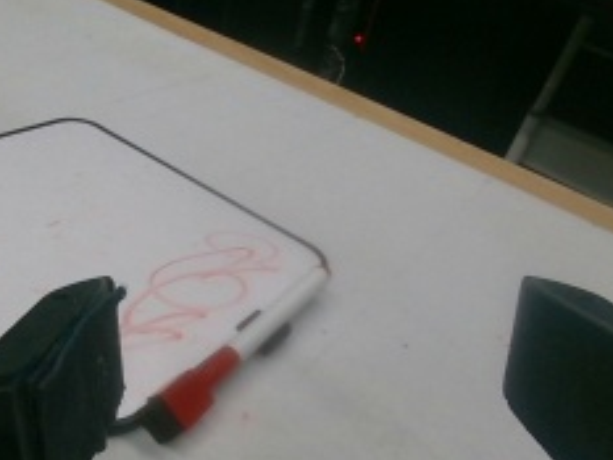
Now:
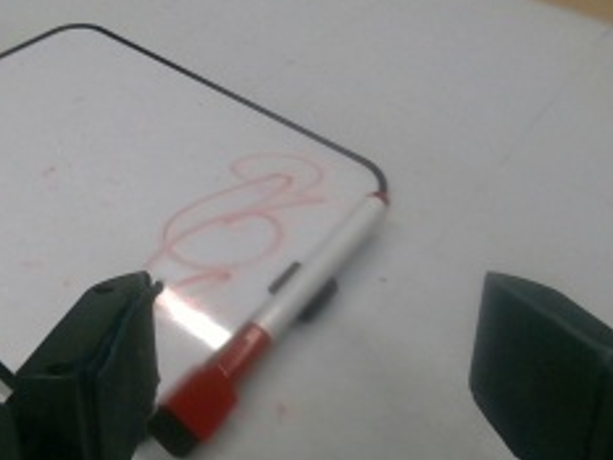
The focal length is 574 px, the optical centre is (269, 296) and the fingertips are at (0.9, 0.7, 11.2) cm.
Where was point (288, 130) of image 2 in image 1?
[250, 217]
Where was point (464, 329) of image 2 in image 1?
[388, 372]
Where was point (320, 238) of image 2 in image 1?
[276, 295]
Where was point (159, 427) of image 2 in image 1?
[148, 415]
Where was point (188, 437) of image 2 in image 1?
[174, 425]
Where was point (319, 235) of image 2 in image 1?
[276, 293]
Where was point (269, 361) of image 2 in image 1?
[235, 379]
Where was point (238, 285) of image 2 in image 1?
[211, 322]
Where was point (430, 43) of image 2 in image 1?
[359, 170]
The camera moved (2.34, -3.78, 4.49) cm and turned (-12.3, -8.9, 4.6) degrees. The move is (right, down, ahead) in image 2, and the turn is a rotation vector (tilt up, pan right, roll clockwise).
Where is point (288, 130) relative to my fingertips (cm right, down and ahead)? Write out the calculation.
In image 1: (250, 217)
Lens distortion: small
With the camera's turn undone = (250, 217) rotated by (12.3, 8.9, -4.6) degrees = (329, 83)
Parallax in y = 83 - 130 = -47 px
Pixels from centre = 83 - 296 = -213 px
Depth = (focal length * move down - pixels from centre * move ahead) / parallax = (574 * (-3.78) - (-213) * 4.49) / (-47) = (-2169.72 - (-956.37)) / (-47) = -1213.35 / (-47) = 25.8 cm
Right of the camera = (x - centre x) * depth / focal length = (288 - 269) * 25.8 / 574 = 0.9 cm
Down from the camera = (y - centre y) * depth / focal length = (130 - 296) * 25.8 / 574 = -7.5 cm
Offset = (right, down, depth) - fingertips = (0.9, -7.5, 25.8) - (0.9, 0.7, 11.2) = (0.0, -8.2, 14.6) cm
Would closing now pinch that exact spot? no
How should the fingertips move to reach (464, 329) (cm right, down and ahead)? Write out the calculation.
In image 1: (388, 372)
Lens distortion: small
With the camera's turn undone = (388, 372) rotated by (12.3, 8.9, -4.6) degrees = (486, 235)
Parallax in y = 235 - 329 = -94 px
Pixels from centre = 235 - 296 = -61 px
Depth = (focal length * move down - pixels from centre * move ahead) / parallax = (574 * (-3.78) - (-61) * 4.49) / (-94) = (-2169.72 - (-273.89)) / (-94) = -1895.83 / (-94) = 20.2 cm
Right of the camera = (x - centre x) * depth / focal length = (464 - 269) * 20.2 / 574 = 6.9 cm
Down from the camera = (y - centre y) * depth / focal length = (329 - 296) * 20.2 / 574 = 1.2 cm
Offset = (right, down, depth) - fingertips = (6.9, 1.2, 20.2) - (0.9, 0.7, 11.2) = (6.0, 0.5, 9.0) cm
Would closing now pinch that exact spot? no
